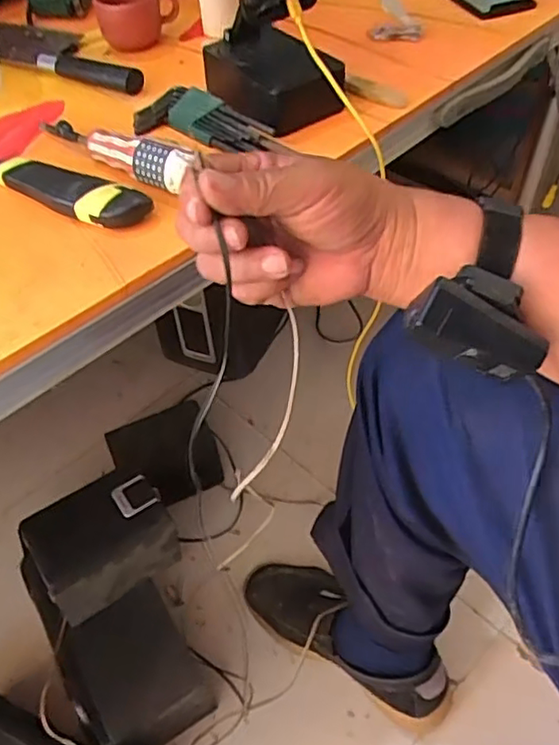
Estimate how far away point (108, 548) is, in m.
0.61
